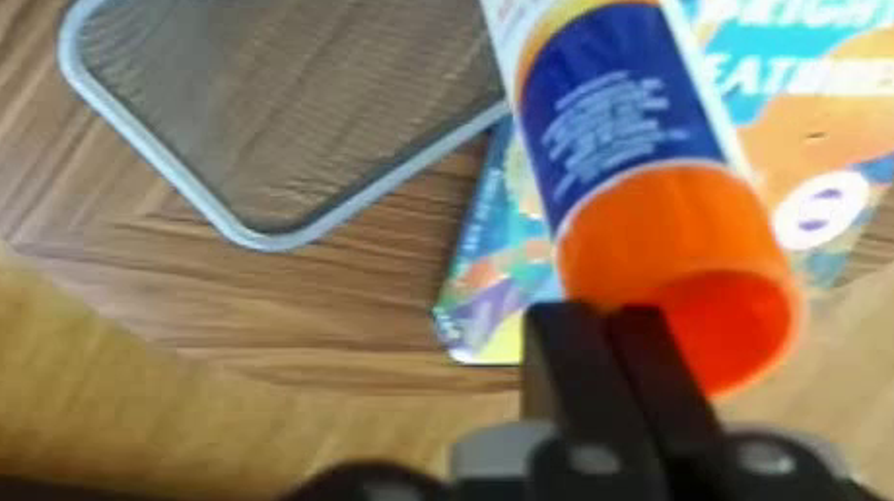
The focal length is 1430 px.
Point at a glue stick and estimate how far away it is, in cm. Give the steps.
Pixel: (613, 68)
Edges: (522, 146), (693, 72)
Size in pixels = √((693 − 522)² + (146 − 72)²) = 186 px
Physical size ≈ 2.4 cm
Distance from the camera = focal length × physical size / size in pixels = 1430 × 2.4 / 186 = 18.5 cm
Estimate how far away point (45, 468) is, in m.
1.949
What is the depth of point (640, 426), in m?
0.137
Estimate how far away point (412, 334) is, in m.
0.589
